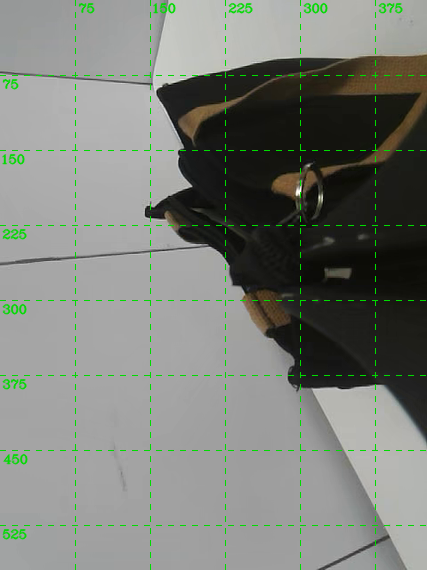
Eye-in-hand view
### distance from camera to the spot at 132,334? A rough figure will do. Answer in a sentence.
It's 0.50 meters away.

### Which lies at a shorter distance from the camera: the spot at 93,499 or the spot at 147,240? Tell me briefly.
The spot at 93,499, I think.

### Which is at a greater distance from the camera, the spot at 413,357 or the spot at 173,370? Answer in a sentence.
The more distant is the spot at 173,370.

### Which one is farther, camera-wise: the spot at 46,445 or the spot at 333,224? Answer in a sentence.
The spot at 46,445 is further.

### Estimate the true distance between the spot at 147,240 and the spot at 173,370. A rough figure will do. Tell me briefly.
0.19 meters or so.

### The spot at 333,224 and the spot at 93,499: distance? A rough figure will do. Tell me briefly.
About 0.38 meters apart.

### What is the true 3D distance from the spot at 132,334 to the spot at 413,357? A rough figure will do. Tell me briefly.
Straight line: 0.45 meters.

